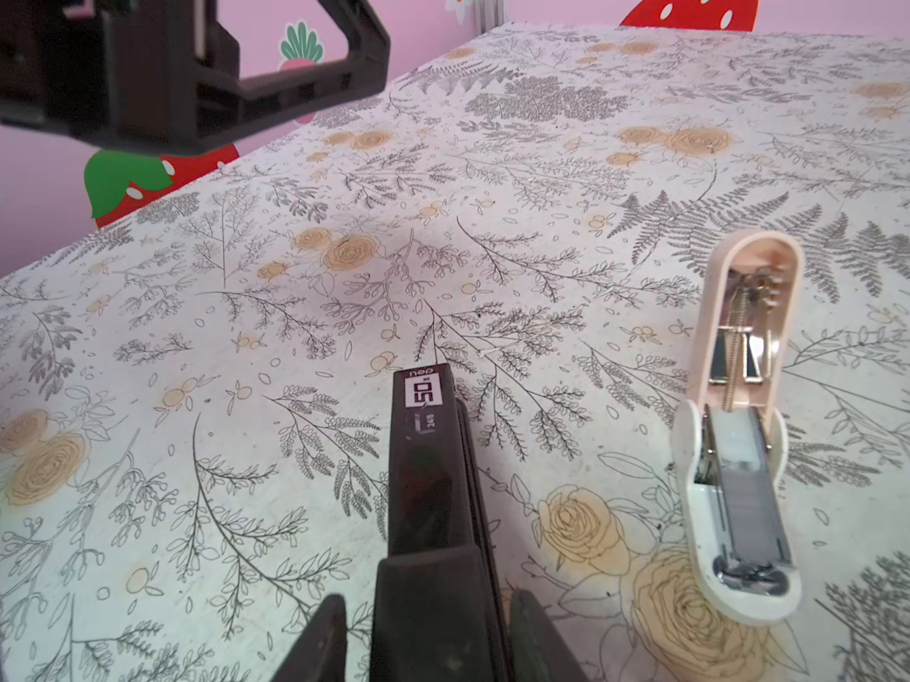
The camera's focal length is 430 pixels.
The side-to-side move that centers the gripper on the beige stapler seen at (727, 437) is 10.1 cm to the right.
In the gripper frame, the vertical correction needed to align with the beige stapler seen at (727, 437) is 0.5 cm up.
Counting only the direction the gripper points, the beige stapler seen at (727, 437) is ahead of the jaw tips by 5.6 cm.
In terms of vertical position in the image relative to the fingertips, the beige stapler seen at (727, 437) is further up.
